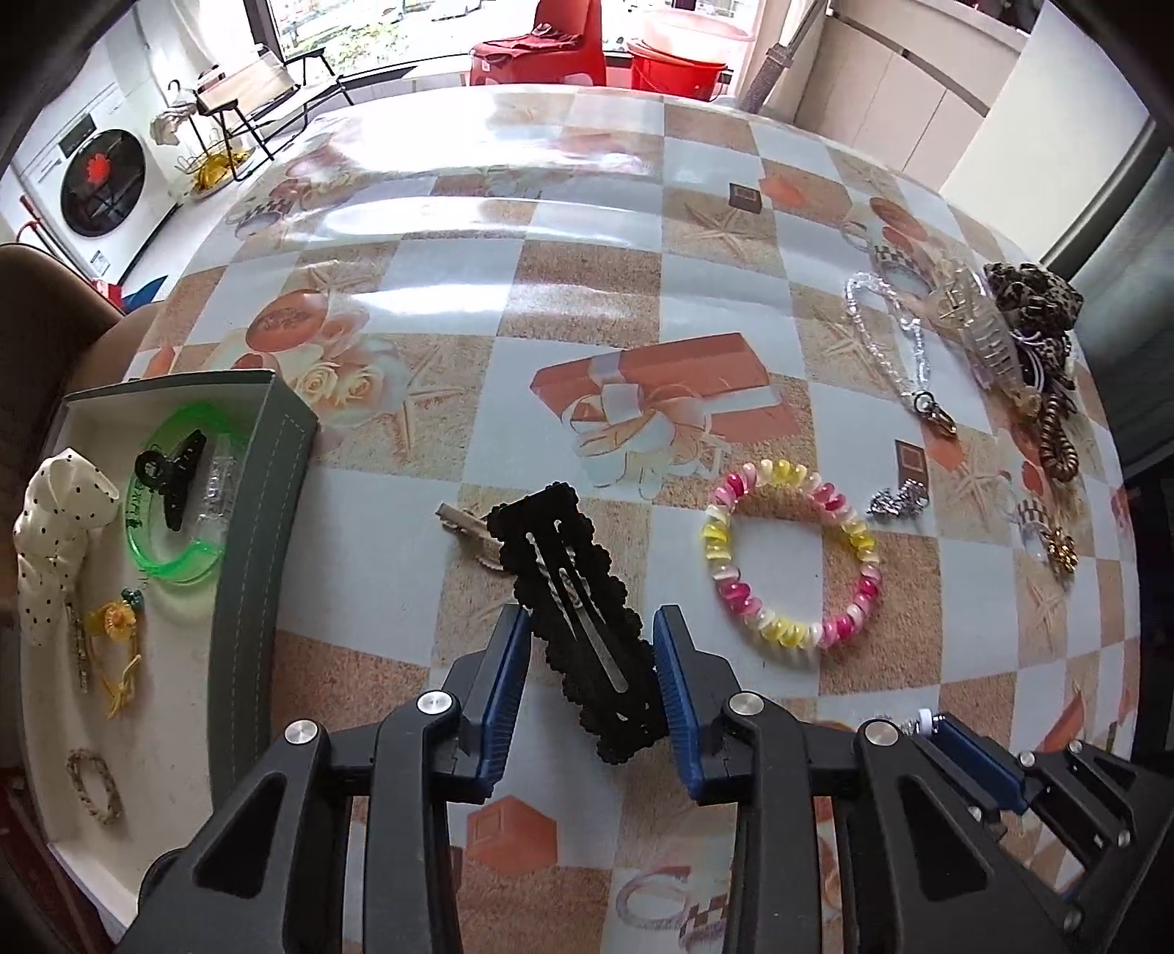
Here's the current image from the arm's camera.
If you pan a magnifier upward starting at the photo's bottom edge, which of the black scalloped snap hair clip at pixel (569, 591) or the metal clip at pixel (927, 409) does it pass over first?
The black scalloped snap hair clip
If you convert top-origin pixel y to y-up coordinates using y' = height - y, which has the smaller y', the metal clip at pixel (927, 409) or the black scalloped snap hair clip at pixel (569, 591)?
The black scalloped snap hair clip
Does moving the black scalloped snap hair clip at pixel (569, 591) a short way to the right in the image take it farther from the metal clip at pixel (927, 409)?
No
If the black scalloped snap hair clip at pixel (569, 591)'s image x-coordinate (increasing rightward) were mistakenly reported using the metal clip at pixel (927, 409)'s, would the value be too large or too small?
Too large
